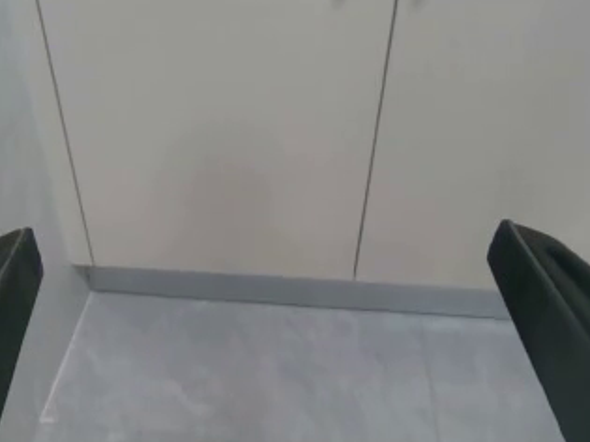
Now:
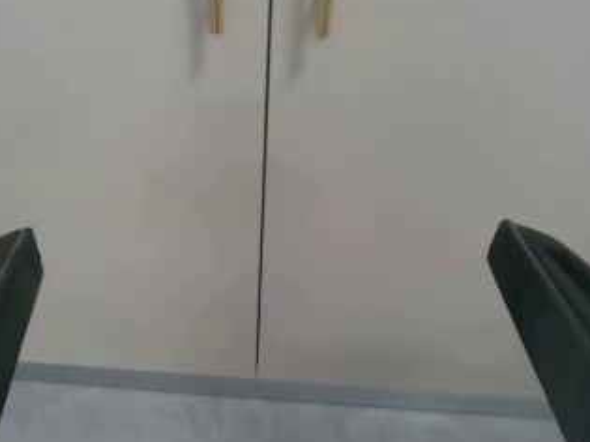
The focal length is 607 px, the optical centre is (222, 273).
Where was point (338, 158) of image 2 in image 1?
[447, 72]
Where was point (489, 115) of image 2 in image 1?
[572, 33]
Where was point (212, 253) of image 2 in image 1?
[333, 160]
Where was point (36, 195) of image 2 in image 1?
[193, 109]
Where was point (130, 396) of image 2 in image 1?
[235, 306]
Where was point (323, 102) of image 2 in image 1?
[439, 24]
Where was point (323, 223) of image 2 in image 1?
[428, 131]
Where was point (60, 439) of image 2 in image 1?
[180, 338]
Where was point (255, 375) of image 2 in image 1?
[354, 278]
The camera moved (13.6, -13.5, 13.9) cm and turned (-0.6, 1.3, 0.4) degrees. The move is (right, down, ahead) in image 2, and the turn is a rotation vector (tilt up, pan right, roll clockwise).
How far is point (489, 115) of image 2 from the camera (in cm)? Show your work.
Match in image 1: (572, 33)
Lens distortion: too large to triangulate
Depth by eye ≈ 51.6 cm
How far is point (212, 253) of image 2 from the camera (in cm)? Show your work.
Match in image 1: (333, 160)
Lens distortion: small
Corrected for the turn = (333, 160) rotated by (0.6, -1.3, -0.4) degrees = (318, 153)
Parallax in x = 318 - 212 = 106 px
Pixels from centre = 318 - 222 = 96 px
Depth = (focal length * move right - pixels from centre * move ahead) / parallax = (607 * 13.6 - 96 * 13.9) / 106 = (8255.2 - 1334.4) / 106 = 6920.8 / 106 = 65.3 cm
